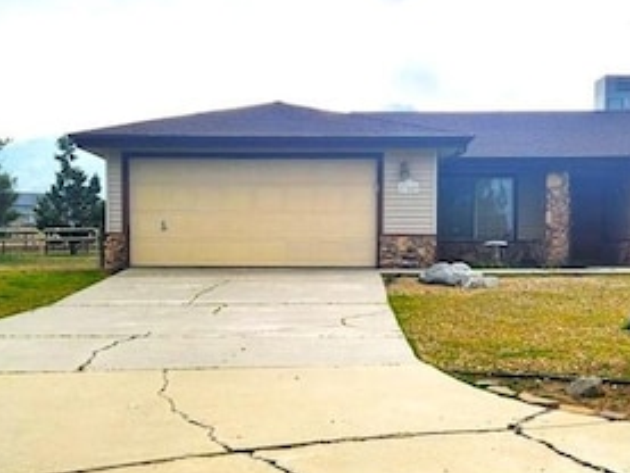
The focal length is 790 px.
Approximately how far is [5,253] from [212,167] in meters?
10.2

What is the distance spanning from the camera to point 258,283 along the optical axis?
12.4 meters

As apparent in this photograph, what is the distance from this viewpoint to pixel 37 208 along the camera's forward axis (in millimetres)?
26628

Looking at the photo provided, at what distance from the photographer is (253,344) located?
6901mm

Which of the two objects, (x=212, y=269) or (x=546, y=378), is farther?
(x=212, y=269)

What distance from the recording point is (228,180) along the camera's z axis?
14.9 metres

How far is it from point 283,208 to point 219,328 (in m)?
7.22

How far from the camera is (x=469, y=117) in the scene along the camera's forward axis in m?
20.5

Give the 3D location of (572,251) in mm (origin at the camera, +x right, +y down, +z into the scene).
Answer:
(5752, 357, 17928)

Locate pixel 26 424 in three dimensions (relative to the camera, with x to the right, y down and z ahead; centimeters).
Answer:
(-159, 104, 426)

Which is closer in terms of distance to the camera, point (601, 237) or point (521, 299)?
point (521, 299)

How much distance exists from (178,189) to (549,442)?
11811mm

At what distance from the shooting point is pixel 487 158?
17020 millimetres

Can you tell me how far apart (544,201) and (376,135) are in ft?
15.4

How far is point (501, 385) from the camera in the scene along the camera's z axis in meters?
5.25

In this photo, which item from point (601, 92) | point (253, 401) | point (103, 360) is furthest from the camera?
point (601, 92)

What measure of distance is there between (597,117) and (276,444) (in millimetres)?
18111

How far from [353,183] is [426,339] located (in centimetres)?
813

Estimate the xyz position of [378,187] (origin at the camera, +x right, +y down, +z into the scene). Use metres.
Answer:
(1.19, -0.90, 15.02)

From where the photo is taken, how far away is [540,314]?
28.8 ft

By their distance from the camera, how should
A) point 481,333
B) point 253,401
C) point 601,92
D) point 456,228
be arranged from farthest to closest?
1. point 601,92
2. point 456,228
3. point 481,333
4. point 253,401

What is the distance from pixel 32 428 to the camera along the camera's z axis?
13.7 feet

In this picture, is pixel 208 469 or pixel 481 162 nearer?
pixel 208 469
